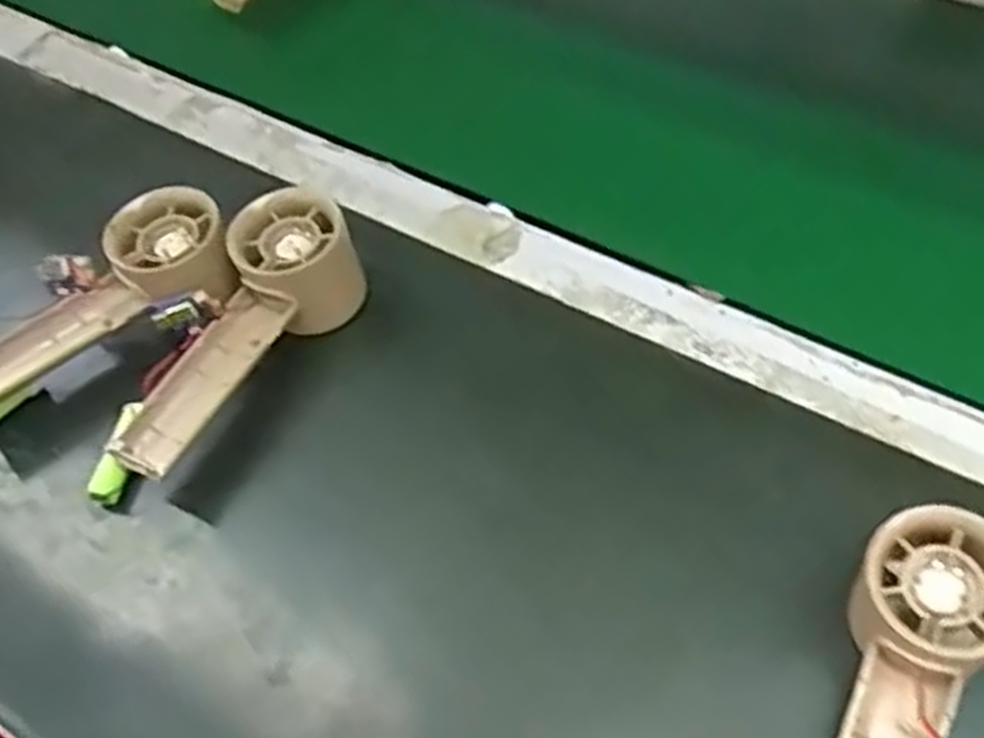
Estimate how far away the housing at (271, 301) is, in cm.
47.4
